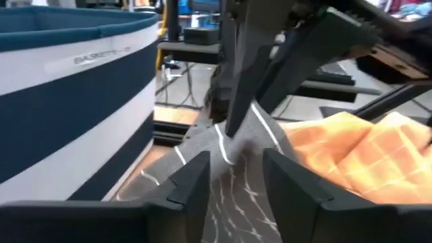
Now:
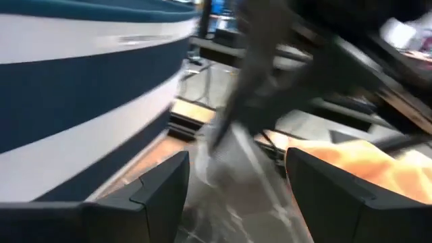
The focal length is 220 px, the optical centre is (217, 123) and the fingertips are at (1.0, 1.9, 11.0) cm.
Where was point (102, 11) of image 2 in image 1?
[48, 37]
